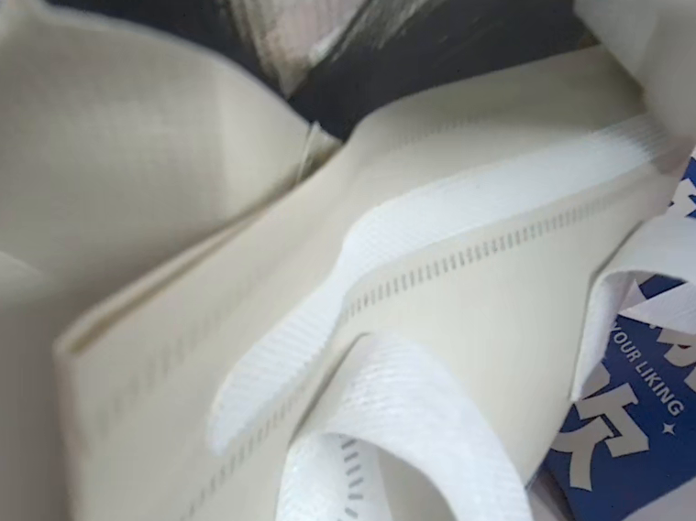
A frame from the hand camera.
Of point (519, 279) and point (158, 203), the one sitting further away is point (519, 279).
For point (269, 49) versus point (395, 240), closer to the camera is point (269, 49).
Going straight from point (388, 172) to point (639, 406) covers fourteen inches.
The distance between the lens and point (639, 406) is fifteen inches.
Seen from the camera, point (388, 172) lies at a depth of four inches.
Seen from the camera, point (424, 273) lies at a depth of four inches.
